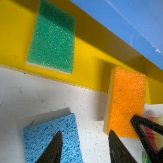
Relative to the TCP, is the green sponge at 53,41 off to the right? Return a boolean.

False

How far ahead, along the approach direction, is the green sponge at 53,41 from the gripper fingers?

10.2 cm.

